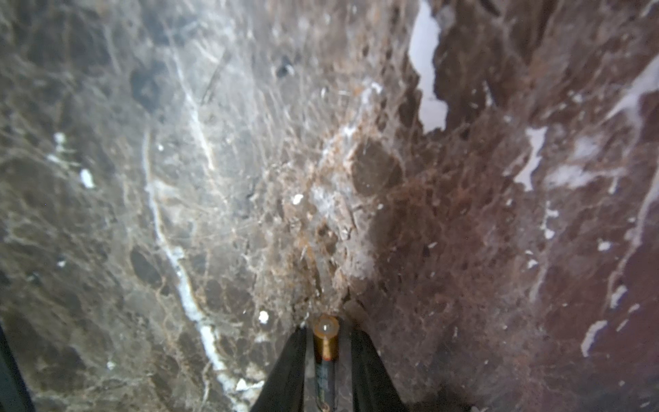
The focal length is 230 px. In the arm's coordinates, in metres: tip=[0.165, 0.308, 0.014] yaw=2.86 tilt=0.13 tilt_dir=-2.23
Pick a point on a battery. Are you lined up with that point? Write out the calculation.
Battery: at (326, 328)
Spot straight below the gripper: (324, 345)
Gap right in the picture ≈ 0.000 m
Gap up in the picture ≈ 0.009 m
Picture right, in the arm's axes = (cos(yaw), sin(yaw)) = (cos(2.86), sin(2.86)) = (-0.961, 0.278)
Picture up, in the arm's axes = (-sin(yaw), cos(yaw)) = (-0.278, -0.961)
Move = gap right · picture right + gap up · picture up = 0.000 · (-0.961, 0.278) + 0.009 · (-0.278, -0.961) = (-0.003, -0.009) m
Target = tip + move = (0.165, 0.308) + (-0.003, -0.009) = (0.162, 0.299) m
Distance to move = √((-0.003)² + (-0.009)²) = 0.009 m
Lined up (within 0.02 m)? 0.009 < 0.02, so yes
